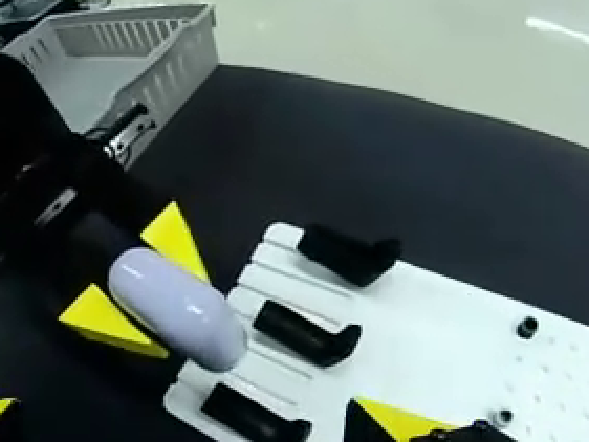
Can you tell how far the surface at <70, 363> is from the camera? About 28.5 centimeters
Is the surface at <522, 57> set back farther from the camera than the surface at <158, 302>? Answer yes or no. Yes
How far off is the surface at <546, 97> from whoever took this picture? About 158.1 centimeters
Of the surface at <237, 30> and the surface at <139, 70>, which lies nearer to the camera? The surface at <139, 70>
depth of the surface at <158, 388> About 26.7 centimeters
